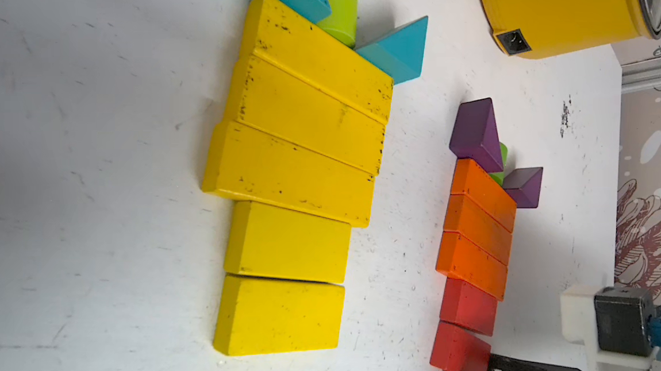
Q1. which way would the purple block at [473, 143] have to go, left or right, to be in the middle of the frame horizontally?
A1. left

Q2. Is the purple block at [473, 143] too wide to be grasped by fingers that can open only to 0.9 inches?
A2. yes

